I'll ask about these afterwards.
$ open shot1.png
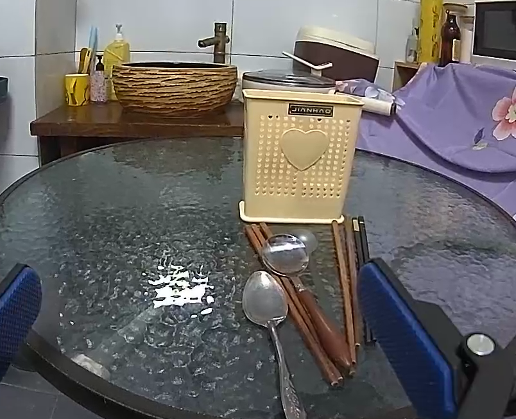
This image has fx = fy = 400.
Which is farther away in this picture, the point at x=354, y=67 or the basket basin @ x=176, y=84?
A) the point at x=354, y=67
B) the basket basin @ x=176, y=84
A
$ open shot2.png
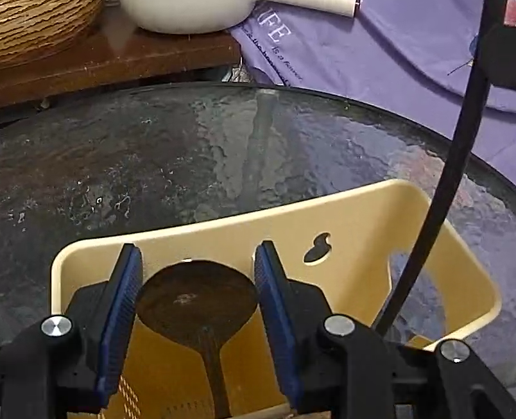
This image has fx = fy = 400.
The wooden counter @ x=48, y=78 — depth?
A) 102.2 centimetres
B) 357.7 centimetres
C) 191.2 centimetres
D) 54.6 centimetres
D
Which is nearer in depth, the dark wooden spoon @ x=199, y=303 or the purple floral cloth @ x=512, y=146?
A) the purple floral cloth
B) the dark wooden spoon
B
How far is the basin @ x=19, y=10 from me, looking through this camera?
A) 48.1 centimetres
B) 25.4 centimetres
A
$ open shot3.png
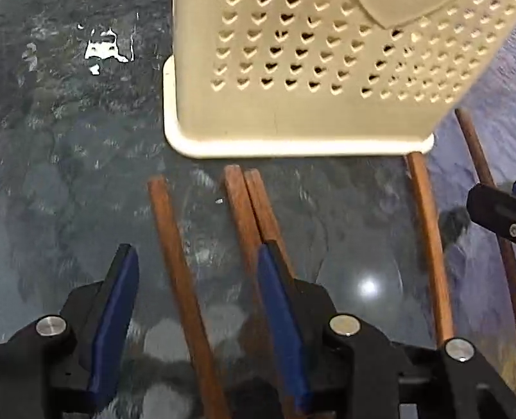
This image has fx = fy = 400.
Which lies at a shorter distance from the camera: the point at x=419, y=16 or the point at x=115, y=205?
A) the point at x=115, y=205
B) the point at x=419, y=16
B
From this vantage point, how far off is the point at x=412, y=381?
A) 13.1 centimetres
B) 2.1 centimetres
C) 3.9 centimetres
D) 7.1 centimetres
D
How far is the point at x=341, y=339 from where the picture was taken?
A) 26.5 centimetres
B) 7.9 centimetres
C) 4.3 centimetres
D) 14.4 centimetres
B
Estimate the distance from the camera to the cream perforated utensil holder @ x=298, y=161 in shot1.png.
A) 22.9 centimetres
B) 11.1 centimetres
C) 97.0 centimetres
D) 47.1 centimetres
D
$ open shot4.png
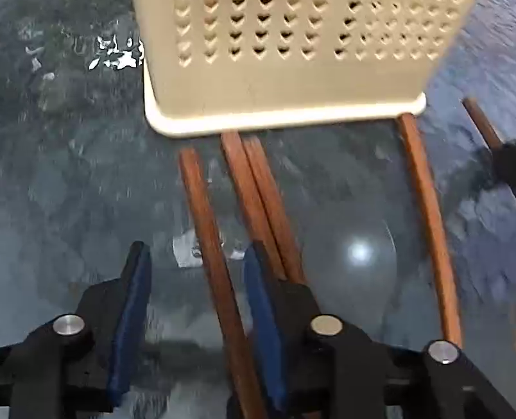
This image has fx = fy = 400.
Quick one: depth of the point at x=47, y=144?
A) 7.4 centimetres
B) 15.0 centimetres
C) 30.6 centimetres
B
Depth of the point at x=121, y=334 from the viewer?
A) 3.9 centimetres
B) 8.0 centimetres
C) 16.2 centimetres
B
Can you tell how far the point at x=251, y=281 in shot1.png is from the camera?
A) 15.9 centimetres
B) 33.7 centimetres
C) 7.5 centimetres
B
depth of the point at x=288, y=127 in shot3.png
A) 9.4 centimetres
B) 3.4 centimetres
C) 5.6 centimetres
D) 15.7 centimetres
D
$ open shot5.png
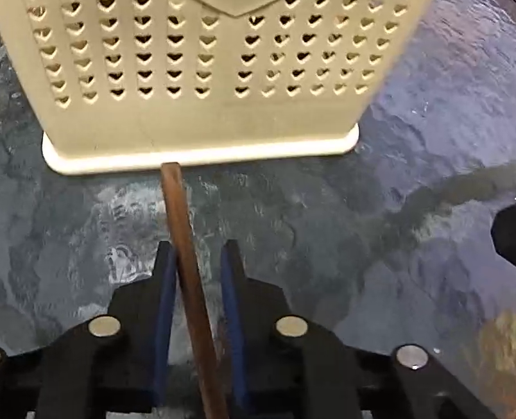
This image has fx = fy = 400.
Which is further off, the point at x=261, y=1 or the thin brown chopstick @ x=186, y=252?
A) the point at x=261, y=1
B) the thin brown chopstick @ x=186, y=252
B
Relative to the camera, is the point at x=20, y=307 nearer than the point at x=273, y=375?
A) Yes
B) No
B
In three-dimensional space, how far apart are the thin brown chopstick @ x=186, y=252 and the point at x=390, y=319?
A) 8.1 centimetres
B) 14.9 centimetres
A
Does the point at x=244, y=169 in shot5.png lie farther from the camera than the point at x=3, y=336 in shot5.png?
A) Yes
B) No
A
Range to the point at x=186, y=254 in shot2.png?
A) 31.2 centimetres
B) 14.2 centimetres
B
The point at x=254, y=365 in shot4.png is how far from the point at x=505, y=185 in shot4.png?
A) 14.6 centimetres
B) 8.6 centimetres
A
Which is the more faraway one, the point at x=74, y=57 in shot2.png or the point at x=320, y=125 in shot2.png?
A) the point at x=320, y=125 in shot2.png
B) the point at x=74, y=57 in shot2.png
B
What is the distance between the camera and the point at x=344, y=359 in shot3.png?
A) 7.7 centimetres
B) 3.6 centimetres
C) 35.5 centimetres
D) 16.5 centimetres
A
